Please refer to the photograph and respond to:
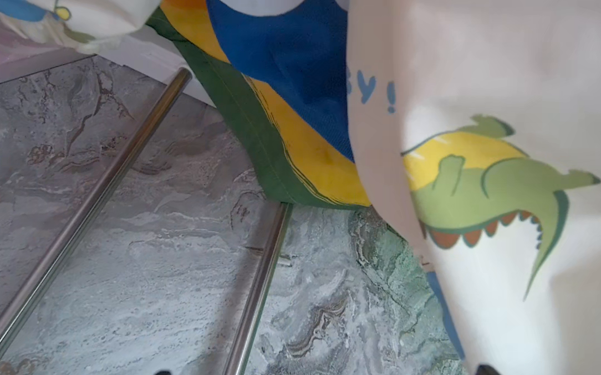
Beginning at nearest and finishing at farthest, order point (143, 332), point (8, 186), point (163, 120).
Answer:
point (143, 332)
point (8, 186)
point (163, 120)

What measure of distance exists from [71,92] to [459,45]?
0.441 m

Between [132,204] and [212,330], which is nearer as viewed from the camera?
[212,330]

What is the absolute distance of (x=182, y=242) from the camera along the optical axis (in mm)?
373

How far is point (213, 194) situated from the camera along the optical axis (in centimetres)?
40.8

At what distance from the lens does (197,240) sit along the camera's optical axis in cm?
37.8

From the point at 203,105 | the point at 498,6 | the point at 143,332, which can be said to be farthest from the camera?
the point at 203,105

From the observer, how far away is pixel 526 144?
95 mm

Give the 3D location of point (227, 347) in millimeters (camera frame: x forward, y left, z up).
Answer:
(338, 63, -131)

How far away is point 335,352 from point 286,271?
8.7 centimetres

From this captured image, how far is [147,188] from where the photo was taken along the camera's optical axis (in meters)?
0.389

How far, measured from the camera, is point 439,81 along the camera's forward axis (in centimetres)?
8.8

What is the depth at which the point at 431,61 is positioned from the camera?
87mm

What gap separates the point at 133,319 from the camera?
327 millimetres

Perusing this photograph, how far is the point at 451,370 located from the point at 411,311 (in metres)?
0.067

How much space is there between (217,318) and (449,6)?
1.064 ft

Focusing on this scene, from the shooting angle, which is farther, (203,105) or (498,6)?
(203,105)

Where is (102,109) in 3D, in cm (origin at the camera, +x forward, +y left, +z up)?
(41.8, 21.3, 8.0)

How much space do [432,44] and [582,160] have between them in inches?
2.01

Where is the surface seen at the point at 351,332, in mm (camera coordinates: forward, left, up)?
(380, -52, -137)

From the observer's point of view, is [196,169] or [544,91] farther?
[196,169]

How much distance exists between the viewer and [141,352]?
1.040ft

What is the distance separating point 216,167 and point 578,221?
36.5 cm
